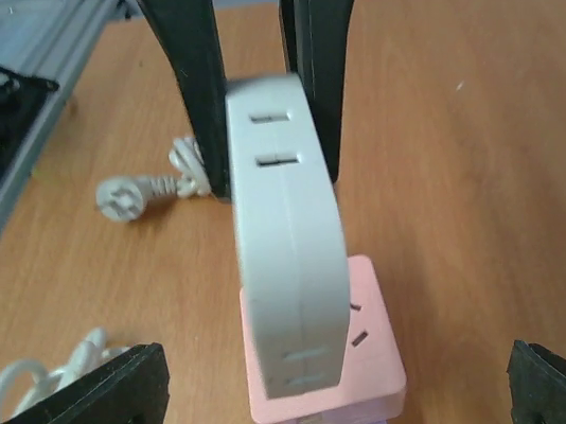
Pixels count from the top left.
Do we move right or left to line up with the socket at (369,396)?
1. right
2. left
1
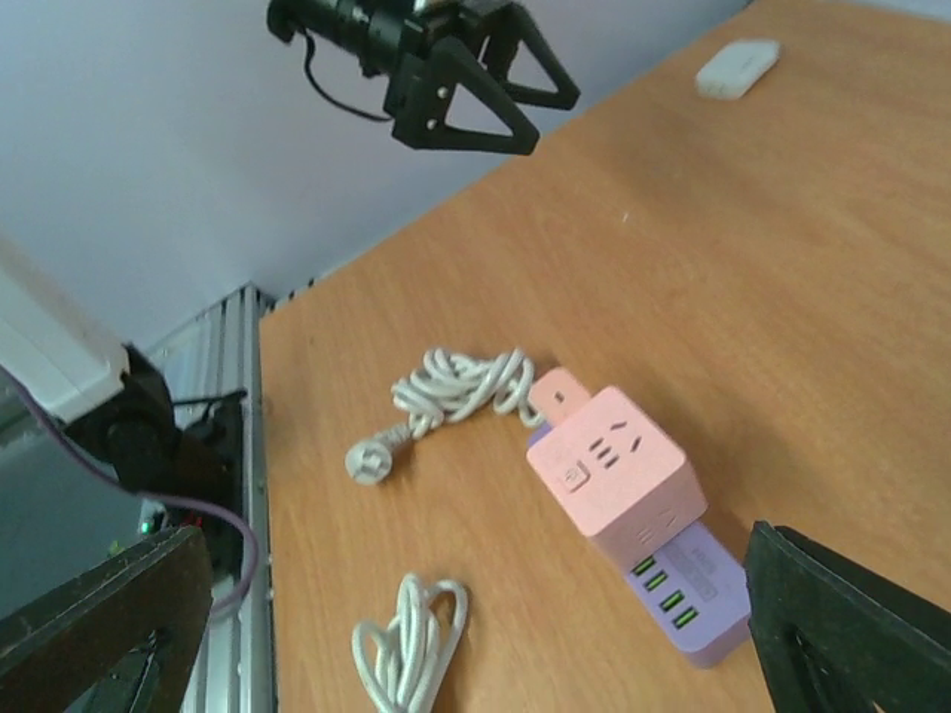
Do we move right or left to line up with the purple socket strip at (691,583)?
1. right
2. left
1
